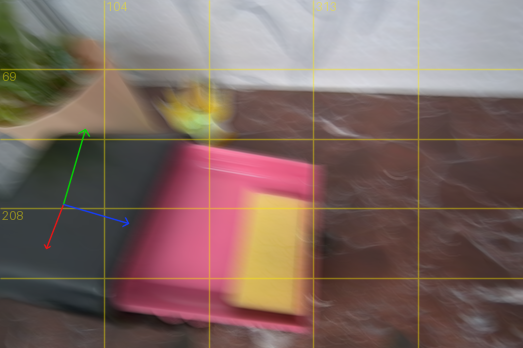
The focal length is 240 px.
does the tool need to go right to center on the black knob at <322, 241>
Yes

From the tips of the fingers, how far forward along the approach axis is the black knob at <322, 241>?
15.4 centimeters

